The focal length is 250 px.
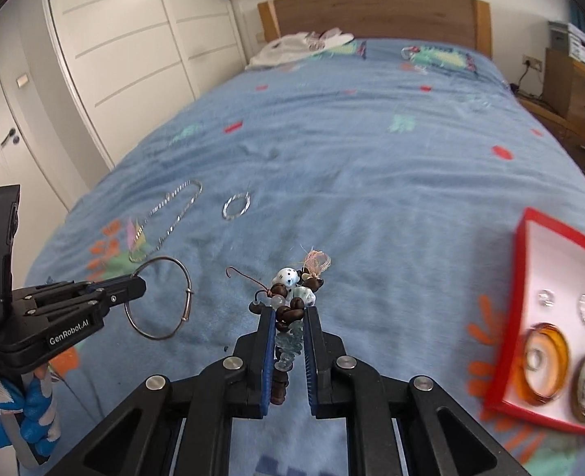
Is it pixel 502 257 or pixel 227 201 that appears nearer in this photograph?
pixel 502 257

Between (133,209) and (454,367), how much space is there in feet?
1.619

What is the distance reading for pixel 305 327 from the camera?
9.7 cm

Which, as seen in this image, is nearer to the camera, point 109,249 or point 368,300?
point 368,300

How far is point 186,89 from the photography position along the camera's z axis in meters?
1.255

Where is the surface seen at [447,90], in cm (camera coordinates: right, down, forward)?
(46.9, -45.2, 56.0)

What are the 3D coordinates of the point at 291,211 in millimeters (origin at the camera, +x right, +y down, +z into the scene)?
(-1, -30, 286)

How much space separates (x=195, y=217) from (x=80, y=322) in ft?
0.762

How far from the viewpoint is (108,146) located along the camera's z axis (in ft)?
2.991

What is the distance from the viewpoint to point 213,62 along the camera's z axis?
1.387 metres

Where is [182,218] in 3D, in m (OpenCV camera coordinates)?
(-0.154, -0.029, 0.329)

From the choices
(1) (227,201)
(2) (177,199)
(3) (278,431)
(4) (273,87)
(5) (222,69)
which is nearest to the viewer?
(3) (278,431)

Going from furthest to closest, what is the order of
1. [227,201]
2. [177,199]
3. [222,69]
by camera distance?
[222,69] > [177,199] > [227,201]

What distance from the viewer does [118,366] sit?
199mm

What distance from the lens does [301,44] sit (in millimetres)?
1075

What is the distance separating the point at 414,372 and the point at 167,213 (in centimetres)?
36.5

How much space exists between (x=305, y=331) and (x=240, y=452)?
0.444 feet

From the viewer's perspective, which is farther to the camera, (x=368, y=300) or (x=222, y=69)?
(x=222, y=69)

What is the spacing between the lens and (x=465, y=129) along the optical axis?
0.378 m

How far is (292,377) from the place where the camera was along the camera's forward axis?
16.9cm

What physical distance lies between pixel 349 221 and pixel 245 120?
1.326ft

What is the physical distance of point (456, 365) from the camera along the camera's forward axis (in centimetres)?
14.2

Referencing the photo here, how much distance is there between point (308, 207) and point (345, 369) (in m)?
0.228
